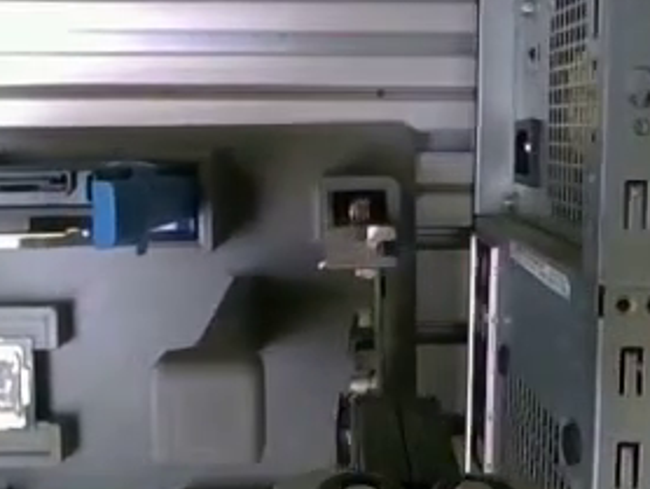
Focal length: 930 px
> how far is it the ram near x=365, y=328 to the point at x=510, y=22
I need it in m. Leave out the unit.
0.135
> Which is further into the scene, the point at x=293, y=153 or the point at x=618, y=288?
point at x=293, y=153
> If you measured from the camera, would the point at x=585, y=349 or the point at x=545, y=363 be closer?
point at x=585, y=349
